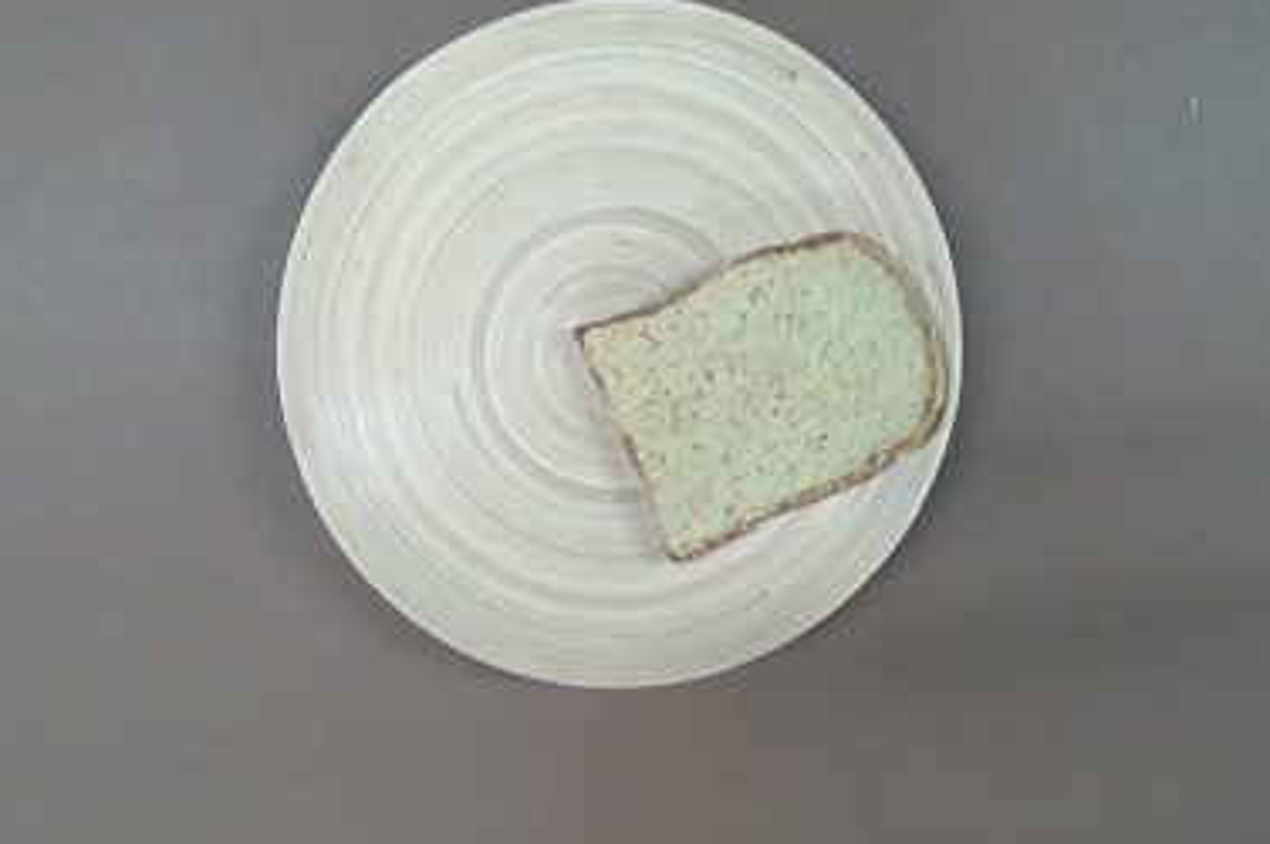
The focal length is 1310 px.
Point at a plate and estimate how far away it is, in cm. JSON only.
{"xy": [579, 156], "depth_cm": 58.6}
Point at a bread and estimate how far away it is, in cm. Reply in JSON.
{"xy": [768, 386], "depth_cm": 57.8}
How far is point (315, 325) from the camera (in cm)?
58.9
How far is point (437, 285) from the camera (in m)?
0.602
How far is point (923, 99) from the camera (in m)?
0.594
